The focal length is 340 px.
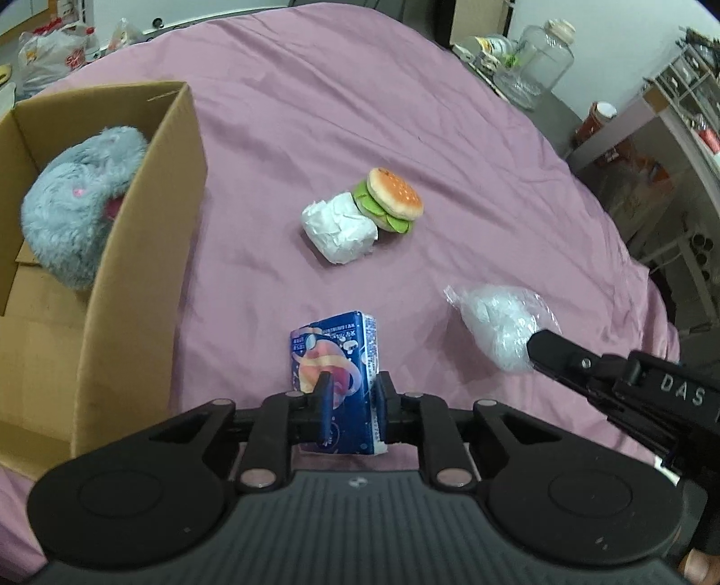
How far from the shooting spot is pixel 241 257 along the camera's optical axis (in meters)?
0.204

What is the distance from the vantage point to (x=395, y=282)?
0.230 m

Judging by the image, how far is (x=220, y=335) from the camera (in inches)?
7.09

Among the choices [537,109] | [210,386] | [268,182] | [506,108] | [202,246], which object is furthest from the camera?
[537,109]

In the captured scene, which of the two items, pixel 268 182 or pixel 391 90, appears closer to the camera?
pixel 268 182

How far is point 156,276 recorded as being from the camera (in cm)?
13.7

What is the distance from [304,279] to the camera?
211 millimetres

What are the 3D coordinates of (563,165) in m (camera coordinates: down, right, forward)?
(-0.197, 0.301, 0.390)

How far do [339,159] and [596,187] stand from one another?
33.08 inches

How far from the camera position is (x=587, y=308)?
301mm

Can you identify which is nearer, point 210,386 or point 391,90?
point 210,386

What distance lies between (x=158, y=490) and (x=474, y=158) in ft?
1.253

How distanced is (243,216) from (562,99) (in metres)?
0.974

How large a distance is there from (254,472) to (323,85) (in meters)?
0.353

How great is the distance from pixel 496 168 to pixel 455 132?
0.063 m

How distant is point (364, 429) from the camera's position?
0.419ft

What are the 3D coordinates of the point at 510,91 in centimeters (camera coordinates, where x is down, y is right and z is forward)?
(-41.8, 30.7, 52.1)

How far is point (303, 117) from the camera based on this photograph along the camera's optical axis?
0.875ft

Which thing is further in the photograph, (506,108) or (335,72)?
(506,108)

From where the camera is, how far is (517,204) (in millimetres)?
325

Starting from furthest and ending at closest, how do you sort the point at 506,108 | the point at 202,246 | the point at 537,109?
the point at 537,109 > the point at 506,108 > the point at 202,246

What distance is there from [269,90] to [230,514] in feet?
1.117

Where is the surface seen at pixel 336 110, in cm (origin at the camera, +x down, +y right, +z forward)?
(-18.6, -1.9, 28.9)
